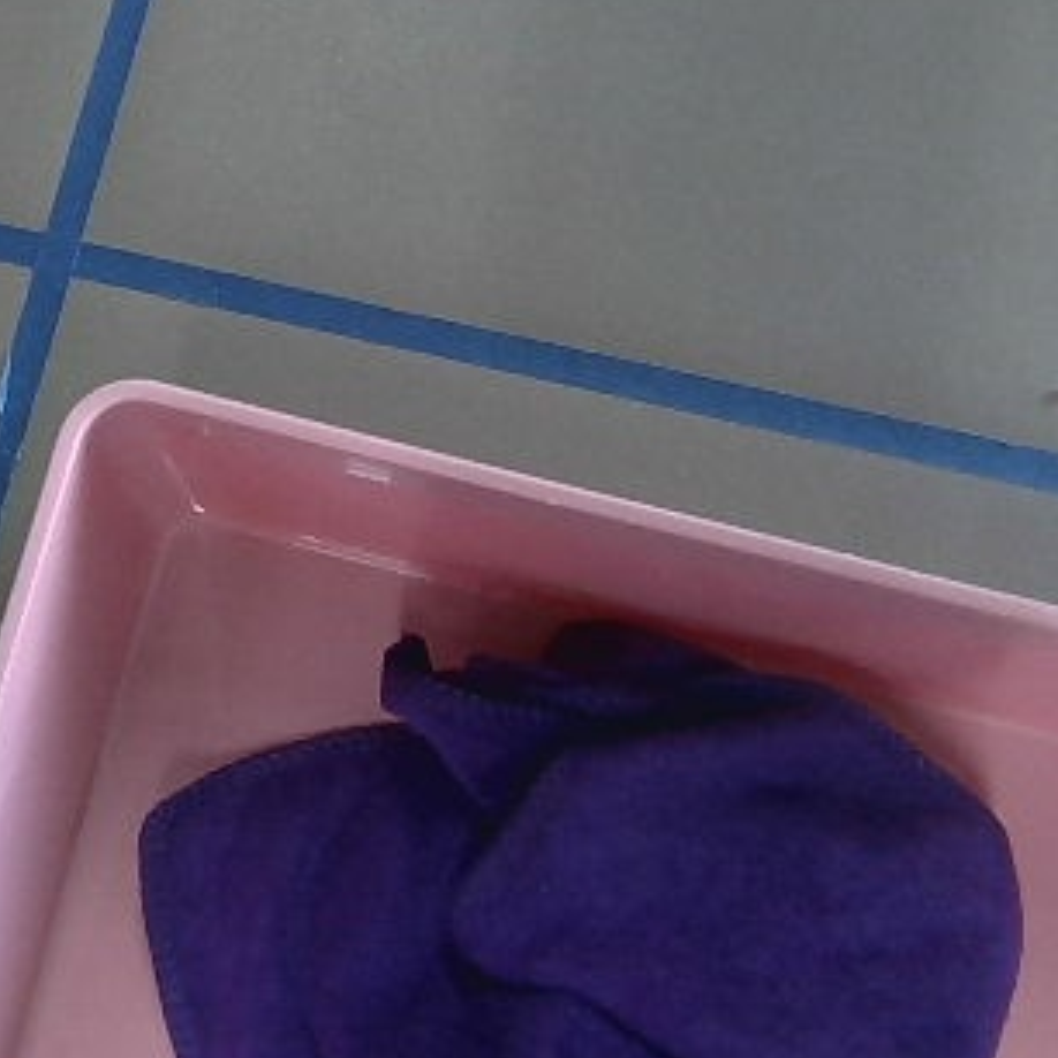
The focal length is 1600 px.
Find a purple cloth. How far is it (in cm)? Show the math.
Location: (641, 907)
Edge pixels: (143, 895), (1014, 895)
Size in the image = 1014 - 143 = 871 px
True size ≈ 19.2 cm
Depth = focal length · true size / size in the image = 1600 · 19.2 / 871 = 35.3 cm
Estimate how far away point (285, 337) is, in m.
0.416
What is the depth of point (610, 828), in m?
0.352
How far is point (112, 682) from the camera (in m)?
0.385
